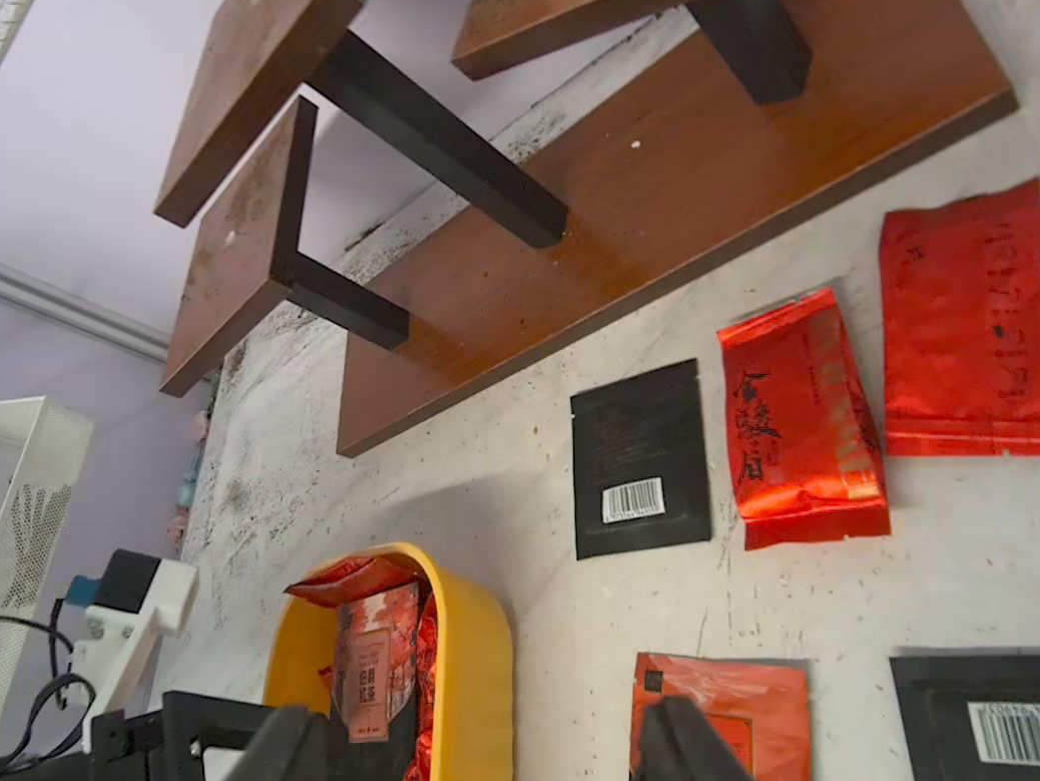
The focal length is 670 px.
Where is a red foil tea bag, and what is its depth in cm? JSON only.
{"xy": [805, 451], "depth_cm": 27.3}
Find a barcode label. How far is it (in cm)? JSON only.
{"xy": [1032, 735], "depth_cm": 21.0}
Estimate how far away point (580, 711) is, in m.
0.328
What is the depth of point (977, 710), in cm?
22.1
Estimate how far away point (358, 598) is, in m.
0.396
